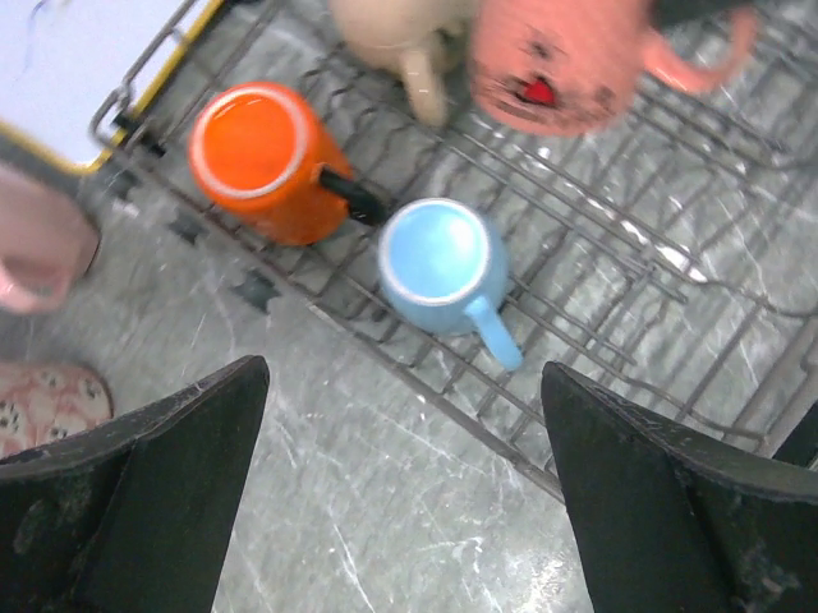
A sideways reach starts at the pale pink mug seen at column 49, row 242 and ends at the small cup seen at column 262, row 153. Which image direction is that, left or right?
right
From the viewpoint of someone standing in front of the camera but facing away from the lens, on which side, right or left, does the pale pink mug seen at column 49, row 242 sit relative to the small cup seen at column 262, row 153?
left
